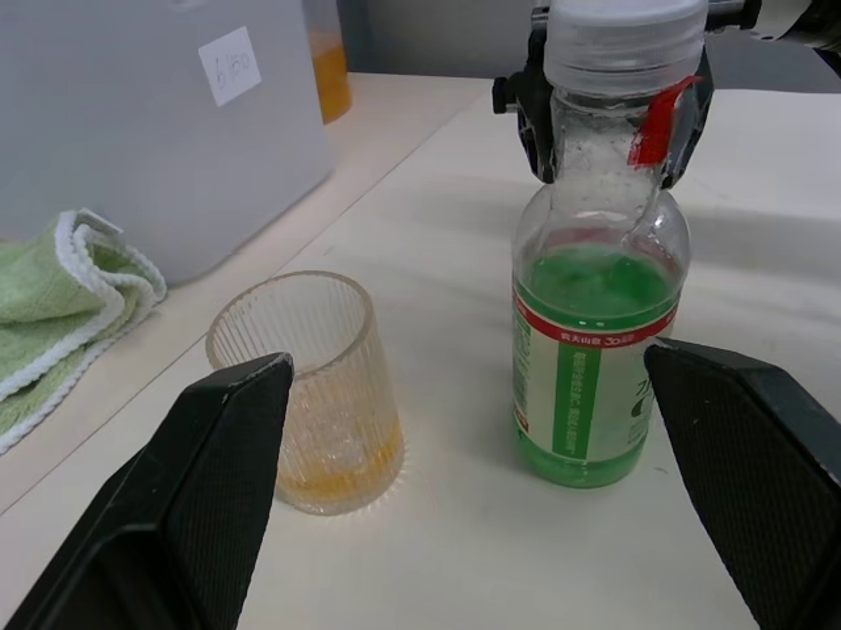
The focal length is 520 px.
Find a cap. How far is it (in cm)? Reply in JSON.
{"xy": [609, 46], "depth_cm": 13.3}
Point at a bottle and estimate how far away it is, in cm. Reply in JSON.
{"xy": [602, 236], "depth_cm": 17.1}
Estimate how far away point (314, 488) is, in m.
0.230
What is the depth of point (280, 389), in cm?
9.4
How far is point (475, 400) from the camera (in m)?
0.280
